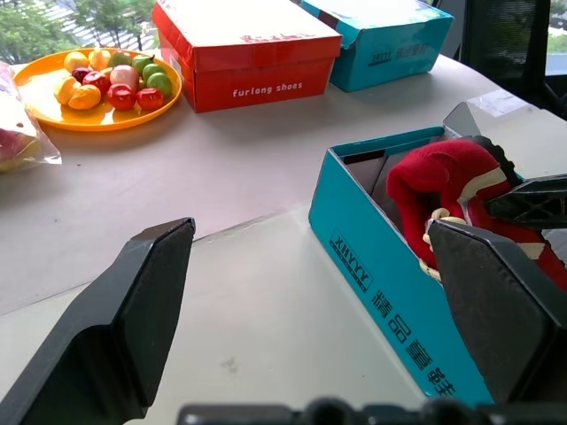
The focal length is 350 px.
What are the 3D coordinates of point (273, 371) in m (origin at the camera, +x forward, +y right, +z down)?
(0.248, -0.007, 0.112)

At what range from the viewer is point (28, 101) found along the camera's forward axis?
41.3 cm

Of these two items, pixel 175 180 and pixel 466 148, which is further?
pixel 175 180

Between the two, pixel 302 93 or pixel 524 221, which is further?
pixel 302 93

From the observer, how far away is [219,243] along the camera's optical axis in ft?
1.055

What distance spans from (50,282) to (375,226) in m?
0.256

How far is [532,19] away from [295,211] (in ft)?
3.454

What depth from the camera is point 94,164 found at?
0.370m

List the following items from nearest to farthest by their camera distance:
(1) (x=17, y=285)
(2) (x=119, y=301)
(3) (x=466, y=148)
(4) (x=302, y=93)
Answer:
(2) (x=119, y=301)
(3) (x=466, y=148)
(1) (x=17, y=285)
(4) (x=302, y=93)

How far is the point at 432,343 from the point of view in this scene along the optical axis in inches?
8.88

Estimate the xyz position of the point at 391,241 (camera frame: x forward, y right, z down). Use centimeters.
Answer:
(23.8, 7.4, 1.8)

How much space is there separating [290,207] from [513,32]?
0.963 metres

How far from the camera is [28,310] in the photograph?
0.258 metres

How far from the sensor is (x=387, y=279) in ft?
0.822

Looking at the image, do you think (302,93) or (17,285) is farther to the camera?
(302,93)

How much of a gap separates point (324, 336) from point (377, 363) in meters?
0.043

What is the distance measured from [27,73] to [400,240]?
1.642 ft

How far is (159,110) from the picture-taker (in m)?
0.430

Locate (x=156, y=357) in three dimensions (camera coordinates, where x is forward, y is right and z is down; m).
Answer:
(0.074, -0.027, 0.031)

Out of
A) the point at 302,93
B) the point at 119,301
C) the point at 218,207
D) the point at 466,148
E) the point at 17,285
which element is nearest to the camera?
the point at 119,301

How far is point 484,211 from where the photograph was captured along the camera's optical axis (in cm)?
20.2

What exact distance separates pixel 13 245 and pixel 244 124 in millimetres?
279

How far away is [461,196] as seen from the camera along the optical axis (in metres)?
0.202
